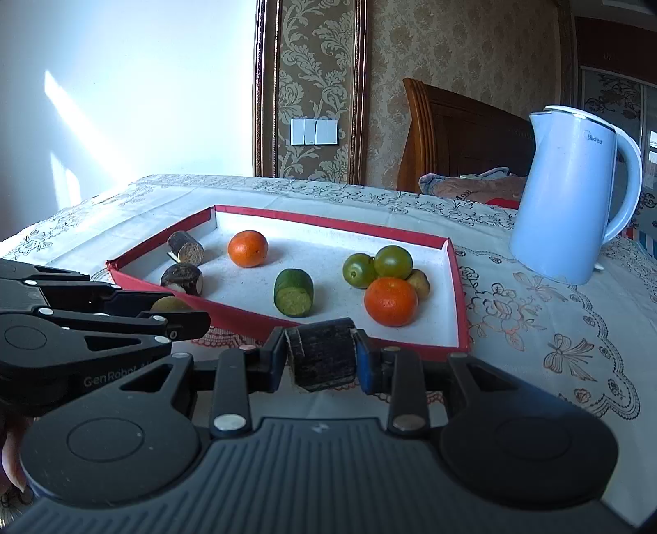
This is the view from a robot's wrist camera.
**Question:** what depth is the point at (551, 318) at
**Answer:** around 9.7 in

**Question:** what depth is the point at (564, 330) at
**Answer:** around 9.0 in

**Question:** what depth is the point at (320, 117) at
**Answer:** around 38.3 in

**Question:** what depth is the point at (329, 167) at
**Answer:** around 42.2 in

